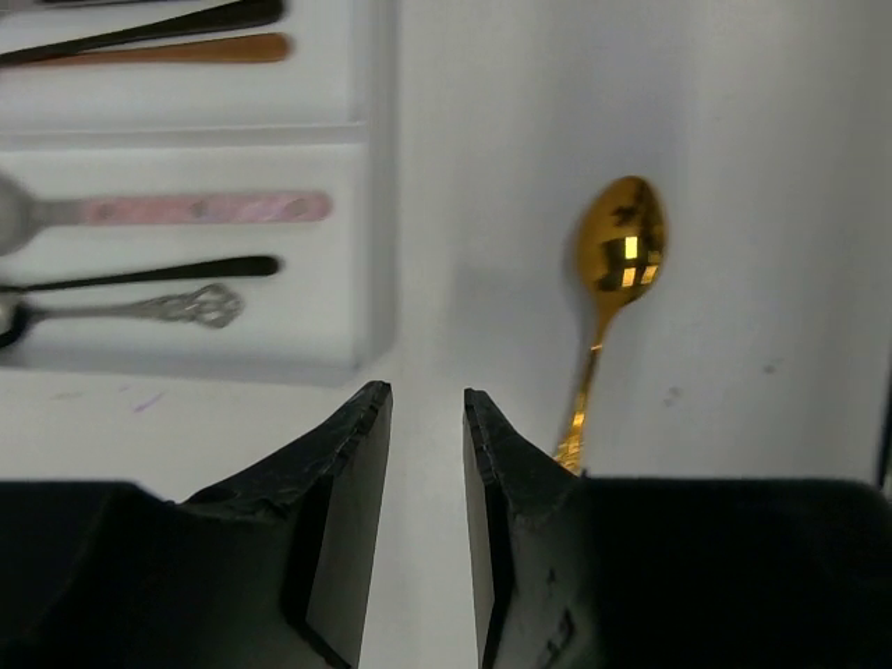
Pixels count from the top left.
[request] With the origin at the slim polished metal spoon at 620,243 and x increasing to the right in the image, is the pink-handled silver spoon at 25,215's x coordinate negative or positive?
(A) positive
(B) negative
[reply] B
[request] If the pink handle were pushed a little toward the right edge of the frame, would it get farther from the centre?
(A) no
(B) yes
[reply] A
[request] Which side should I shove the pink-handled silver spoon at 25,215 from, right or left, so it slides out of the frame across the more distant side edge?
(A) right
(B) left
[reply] B
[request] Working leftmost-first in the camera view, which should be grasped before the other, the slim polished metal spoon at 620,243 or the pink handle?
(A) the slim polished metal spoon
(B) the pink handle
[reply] B
